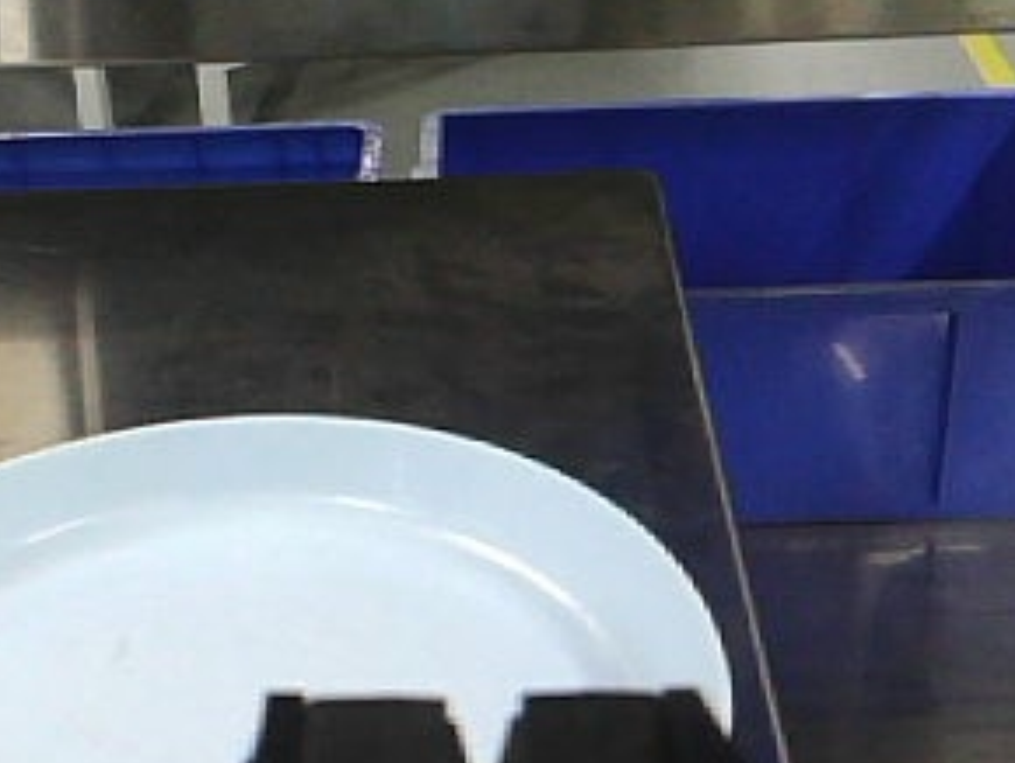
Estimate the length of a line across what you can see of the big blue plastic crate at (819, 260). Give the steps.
Physical size ≈ 28.6 cm
Opposite edges: (817, 98), (823, 518)
Apparent size = √((823 - 817)² + (518 - 98)²) = 420 px
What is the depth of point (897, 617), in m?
1.057
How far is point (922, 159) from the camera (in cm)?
119.5
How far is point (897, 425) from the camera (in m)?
1.046
